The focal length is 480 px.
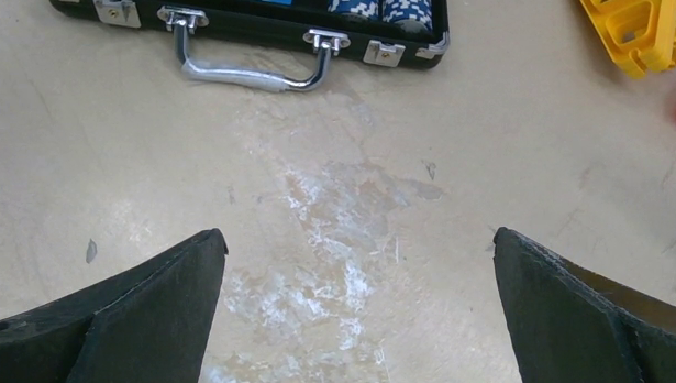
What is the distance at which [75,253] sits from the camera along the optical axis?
29.9cm

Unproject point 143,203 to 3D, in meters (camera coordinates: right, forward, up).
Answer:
(-0.127, 0.318, -0.007)

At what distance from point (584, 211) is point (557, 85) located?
0.399 feet

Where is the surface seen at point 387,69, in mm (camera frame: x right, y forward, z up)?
(41, 393, 101)

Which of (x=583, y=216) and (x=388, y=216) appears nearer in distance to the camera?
(x=388, y=216)

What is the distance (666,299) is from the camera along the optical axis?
0.354 meters

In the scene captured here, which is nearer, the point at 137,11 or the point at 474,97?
the point at 137,11

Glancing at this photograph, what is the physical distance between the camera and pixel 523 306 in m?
0.121

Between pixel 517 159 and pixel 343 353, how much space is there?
20.7 cm

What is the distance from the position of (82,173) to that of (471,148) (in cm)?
28.0

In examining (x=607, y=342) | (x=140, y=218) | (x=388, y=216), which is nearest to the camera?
(x=607, y=342)

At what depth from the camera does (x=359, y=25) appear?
356 millimetres

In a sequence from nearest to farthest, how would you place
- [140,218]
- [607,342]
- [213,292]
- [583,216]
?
[607,342], [213,292], [140,218], [583,216]

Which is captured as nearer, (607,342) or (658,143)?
(607,342)

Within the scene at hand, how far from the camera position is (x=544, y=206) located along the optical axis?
0.368 meters

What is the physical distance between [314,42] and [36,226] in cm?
21.9

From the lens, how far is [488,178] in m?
0.369

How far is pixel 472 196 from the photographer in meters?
0.360

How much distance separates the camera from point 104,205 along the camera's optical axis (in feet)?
1.027

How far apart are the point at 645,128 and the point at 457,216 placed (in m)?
0.216

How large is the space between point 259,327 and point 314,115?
15.9 cm

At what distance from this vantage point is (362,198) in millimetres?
344

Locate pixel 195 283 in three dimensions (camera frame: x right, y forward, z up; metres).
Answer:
(-0.036, 0.123, -0.023)
